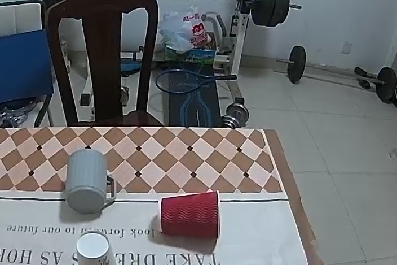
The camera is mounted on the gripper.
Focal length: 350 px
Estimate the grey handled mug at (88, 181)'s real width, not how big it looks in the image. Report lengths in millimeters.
90 millimeters

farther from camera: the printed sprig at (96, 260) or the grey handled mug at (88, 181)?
the grey handled mug

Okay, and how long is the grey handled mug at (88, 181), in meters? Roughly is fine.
0.13 meters

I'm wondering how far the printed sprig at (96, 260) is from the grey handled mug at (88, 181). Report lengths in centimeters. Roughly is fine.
18 centimeters

